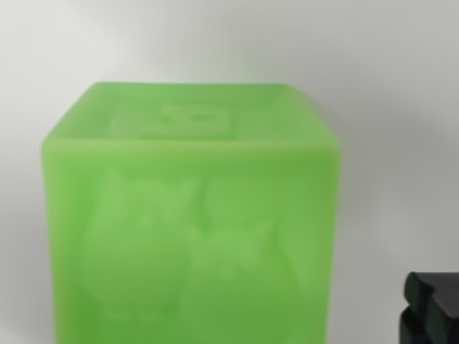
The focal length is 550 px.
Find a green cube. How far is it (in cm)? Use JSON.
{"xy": [191, 192], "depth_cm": 9.8}
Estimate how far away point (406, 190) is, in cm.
15.3
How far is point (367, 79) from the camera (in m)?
0.14
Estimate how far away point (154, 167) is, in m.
0.10
